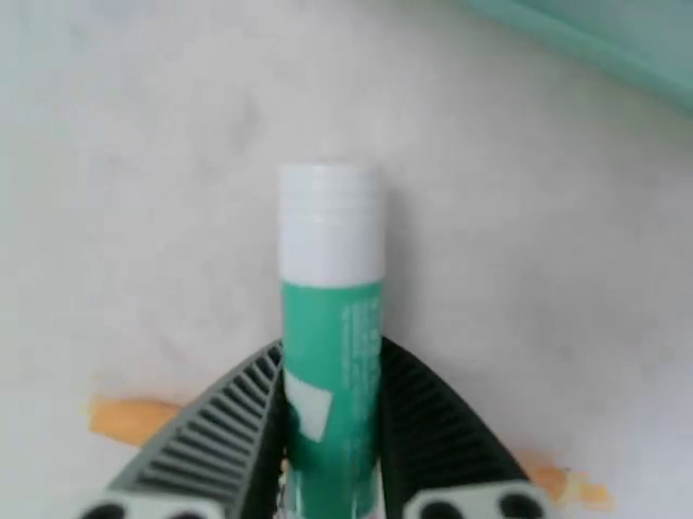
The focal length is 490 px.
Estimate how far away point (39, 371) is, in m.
0.146
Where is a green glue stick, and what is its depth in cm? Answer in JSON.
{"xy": [330, 202], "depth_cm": 9.7}
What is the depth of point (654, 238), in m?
0.119
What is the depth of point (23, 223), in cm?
12.9
